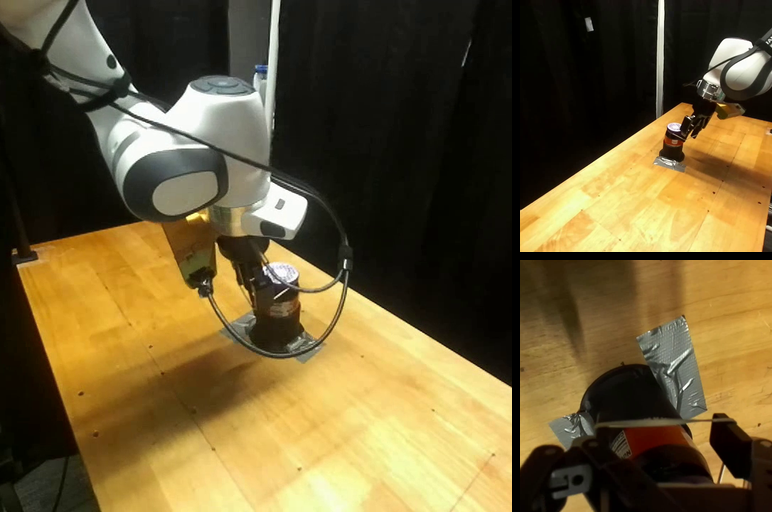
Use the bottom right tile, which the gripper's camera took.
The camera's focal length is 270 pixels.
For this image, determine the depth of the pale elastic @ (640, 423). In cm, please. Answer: about 20.7 centimeters
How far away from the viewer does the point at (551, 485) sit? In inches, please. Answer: about 3.8 inches
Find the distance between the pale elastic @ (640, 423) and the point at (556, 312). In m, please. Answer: about 0.115 meters
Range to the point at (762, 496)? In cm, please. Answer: about 8.6 centimeters
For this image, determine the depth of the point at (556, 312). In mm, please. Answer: about 215 millimeters
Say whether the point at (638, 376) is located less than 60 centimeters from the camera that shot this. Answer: yes
